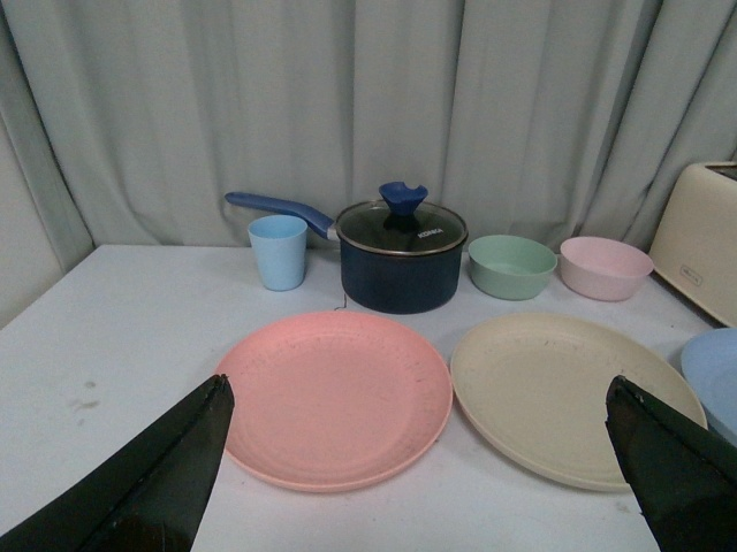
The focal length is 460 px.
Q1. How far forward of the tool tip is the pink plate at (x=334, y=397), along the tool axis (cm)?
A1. 25.5

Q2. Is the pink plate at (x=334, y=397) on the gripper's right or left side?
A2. left

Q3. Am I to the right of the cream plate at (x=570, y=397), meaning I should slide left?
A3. No

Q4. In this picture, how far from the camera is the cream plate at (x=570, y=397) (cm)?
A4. 44.8

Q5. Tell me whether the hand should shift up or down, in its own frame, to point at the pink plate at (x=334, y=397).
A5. down

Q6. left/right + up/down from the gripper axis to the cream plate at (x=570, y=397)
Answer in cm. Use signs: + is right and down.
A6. [19.0, 25.2]

